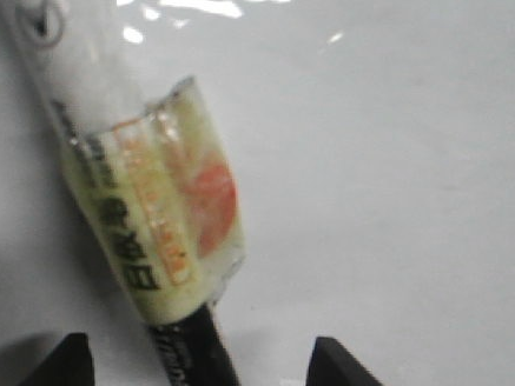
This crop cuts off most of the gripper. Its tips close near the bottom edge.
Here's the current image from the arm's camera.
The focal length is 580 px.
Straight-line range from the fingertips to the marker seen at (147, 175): 0.04 meters.
